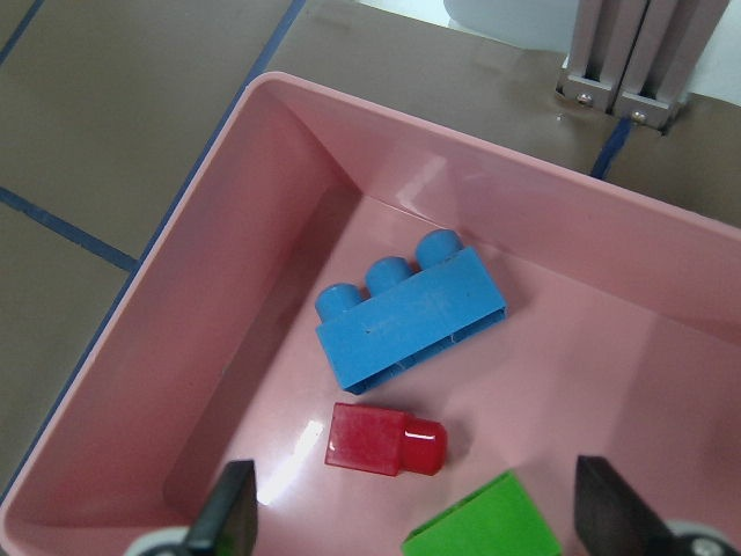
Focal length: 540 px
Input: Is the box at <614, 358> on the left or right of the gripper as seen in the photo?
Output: right
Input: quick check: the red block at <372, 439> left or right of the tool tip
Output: left
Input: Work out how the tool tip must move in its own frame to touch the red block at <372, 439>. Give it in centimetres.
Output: 1.2cm to the left, 3.5cm down and 10.6cm forward
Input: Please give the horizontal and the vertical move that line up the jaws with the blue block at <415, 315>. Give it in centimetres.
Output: 1.0cm to the right and 2.5cm up
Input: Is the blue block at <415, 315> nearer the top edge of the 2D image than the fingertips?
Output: yes
